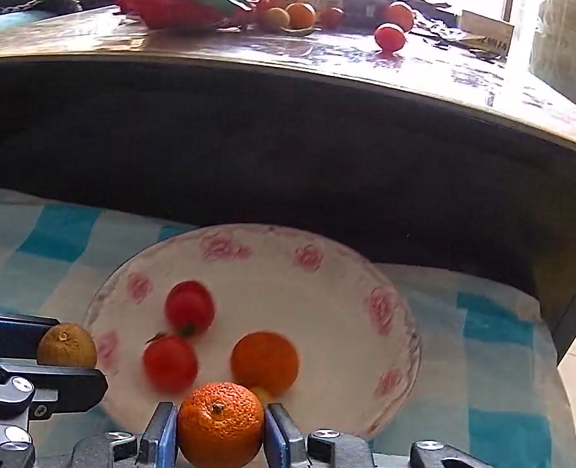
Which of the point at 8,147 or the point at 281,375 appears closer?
the point at 281,375

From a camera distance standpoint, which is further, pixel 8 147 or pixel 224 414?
pixel 8 147

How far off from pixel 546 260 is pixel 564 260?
0.014 metres

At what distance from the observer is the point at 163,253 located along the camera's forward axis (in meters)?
0.287

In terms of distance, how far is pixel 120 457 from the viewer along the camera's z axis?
87mm

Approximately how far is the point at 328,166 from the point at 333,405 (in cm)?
15.2

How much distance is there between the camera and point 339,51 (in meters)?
0.352

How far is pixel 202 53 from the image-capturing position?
0.941 ft

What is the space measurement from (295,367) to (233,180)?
0.488 ft

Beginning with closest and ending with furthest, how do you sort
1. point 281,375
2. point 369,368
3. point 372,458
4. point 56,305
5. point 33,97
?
point 372,458 < point 281,375 < point 369,368 < point 56,305 < point 33,97

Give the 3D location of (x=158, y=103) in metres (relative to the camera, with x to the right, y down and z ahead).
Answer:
(-0.083, -0.089, 0.301)

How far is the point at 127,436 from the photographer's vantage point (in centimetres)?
9.2

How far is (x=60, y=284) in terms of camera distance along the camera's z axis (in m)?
0.294

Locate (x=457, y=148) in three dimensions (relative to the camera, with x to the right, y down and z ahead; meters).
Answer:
(0.105, -0.055, 0.280)

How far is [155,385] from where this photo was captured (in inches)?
8.67

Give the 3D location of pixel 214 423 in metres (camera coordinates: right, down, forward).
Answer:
(-0.019, 0.050, 0.117)

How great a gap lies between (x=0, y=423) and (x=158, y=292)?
0.602 ft

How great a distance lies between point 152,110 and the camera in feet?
1.002

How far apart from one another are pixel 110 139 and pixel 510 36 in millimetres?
634

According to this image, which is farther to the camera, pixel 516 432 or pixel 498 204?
pixel 498 204

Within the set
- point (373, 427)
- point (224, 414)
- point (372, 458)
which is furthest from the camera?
point (373, 427)

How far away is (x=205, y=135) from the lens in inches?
12.23

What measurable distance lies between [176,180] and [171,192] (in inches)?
0.43
